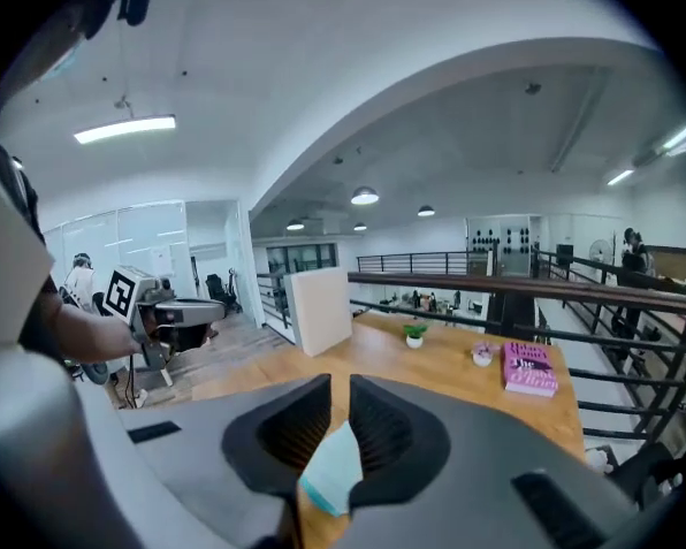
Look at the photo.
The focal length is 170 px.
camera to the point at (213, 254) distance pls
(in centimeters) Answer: 396.7 centimeters
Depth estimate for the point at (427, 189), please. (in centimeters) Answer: 453.3 centimeters
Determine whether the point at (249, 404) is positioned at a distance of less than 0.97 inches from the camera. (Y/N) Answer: N
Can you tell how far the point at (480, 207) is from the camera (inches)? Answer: 150.8 inches
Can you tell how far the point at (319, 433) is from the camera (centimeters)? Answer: 7.9 centimeters
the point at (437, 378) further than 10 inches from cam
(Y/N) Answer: Y
